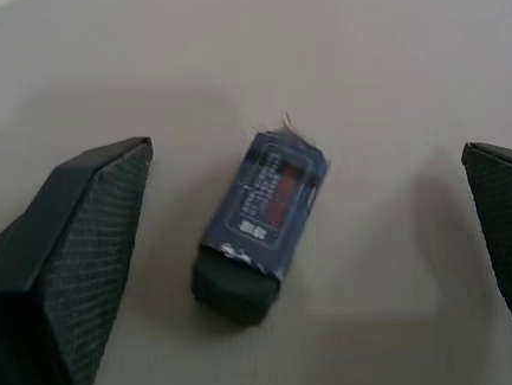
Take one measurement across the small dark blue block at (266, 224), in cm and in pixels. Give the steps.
Real size ≈ 1.8 cm
Opposite edges: (218, 204), (299, 238)
Size in the image = √((299 − 218)² + (238 − 204)²) = 88 px
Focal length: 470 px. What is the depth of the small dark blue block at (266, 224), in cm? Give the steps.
Depth = focal length × real size ÷ size in the image = 470 × 1.8 ÷ 88 = 9.6 cm
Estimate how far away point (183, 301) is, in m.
0.10
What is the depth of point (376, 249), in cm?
10.6
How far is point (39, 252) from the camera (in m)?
0.06
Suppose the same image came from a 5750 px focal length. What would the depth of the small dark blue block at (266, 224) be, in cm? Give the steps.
Depth = focal length × real size ÷ size in the image = 5750 × 1.8 ÷ 88 = 117.6 cm
